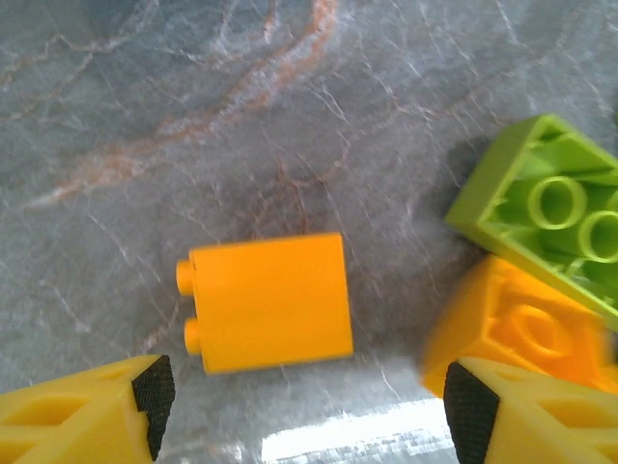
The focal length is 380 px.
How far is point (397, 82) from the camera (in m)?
0.11
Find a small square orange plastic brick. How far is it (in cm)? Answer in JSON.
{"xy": [505, 316], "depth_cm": 9.7}
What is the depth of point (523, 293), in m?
0.10
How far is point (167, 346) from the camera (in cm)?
10.9
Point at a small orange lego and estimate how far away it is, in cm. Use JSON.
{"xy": [271, 297], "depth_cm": 9.5}
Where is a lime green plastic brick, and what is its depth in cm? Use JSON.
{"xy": [537, 202], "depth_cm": 9.4}
